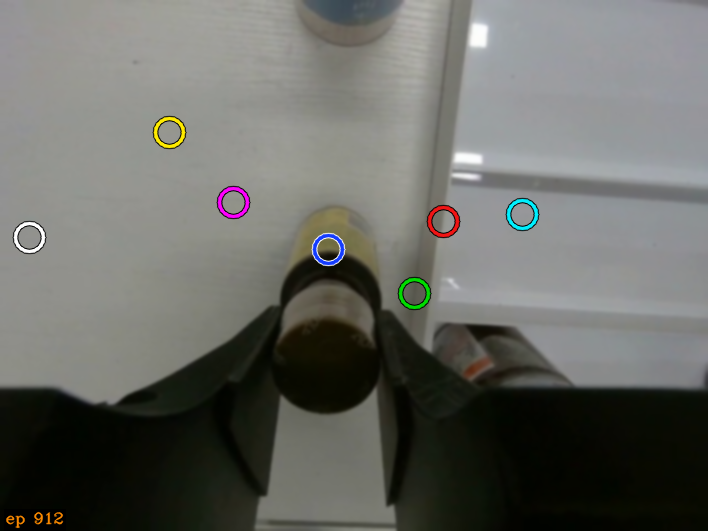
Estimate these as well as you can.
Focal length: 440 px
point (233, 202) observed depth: 10 inches.
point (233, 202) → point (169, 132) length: 2 inches.
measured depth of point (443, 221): 9 inches.
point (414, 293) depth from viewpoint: 10 inches.
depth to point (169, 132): 9 inches.
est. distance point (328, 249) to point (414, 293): 5 inches.
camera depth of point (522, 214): 10 inches.
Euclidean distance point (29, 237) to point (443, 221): 9 inches.
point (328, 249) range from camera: 6 inches.
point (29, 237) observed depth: 10 inches.
